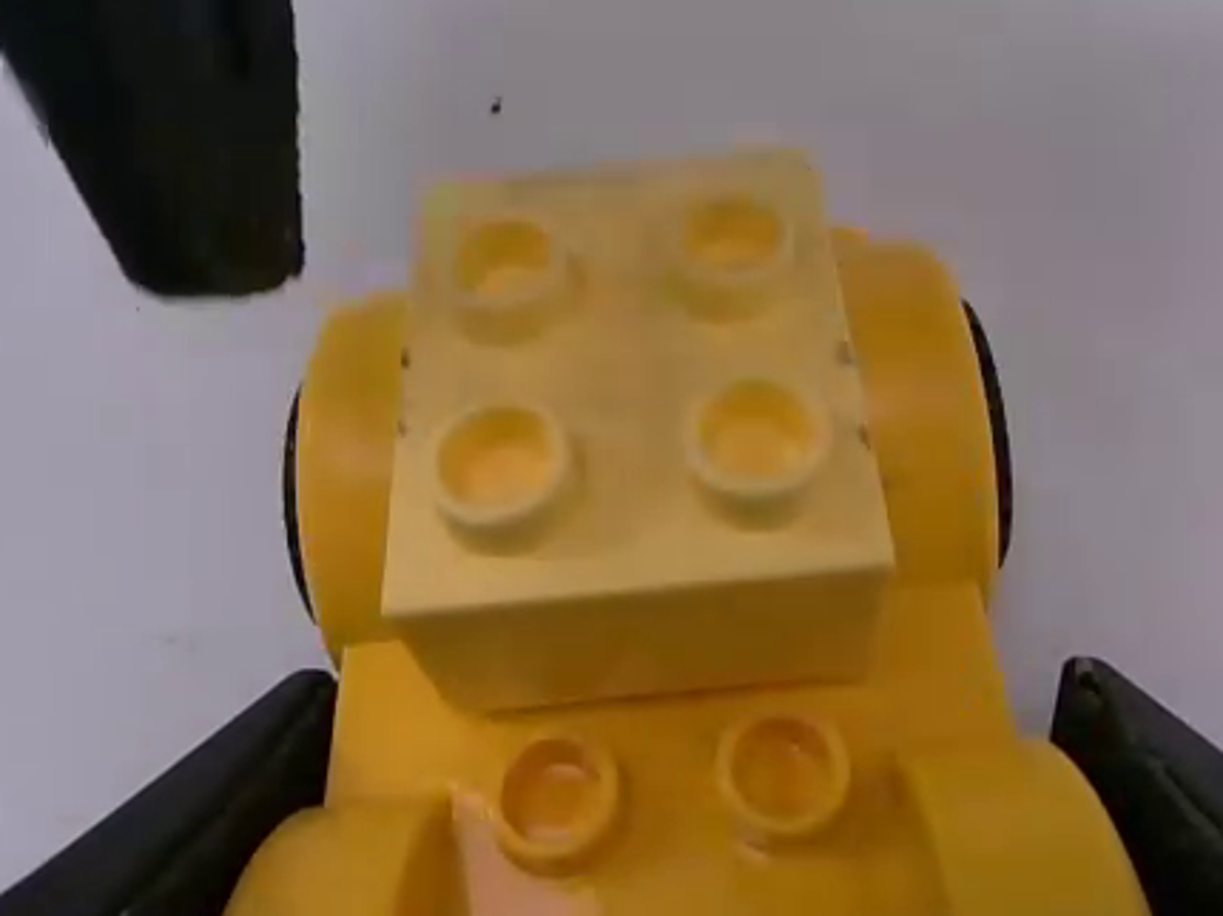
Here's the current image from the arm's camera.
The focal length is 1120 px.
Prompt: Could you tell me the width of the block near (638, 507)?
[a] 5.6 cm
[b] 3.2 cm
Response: [b] 3.2 cm

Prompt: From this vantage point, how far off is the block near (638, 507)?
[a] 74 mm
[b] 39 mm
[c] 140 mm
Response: [a] 74 mm

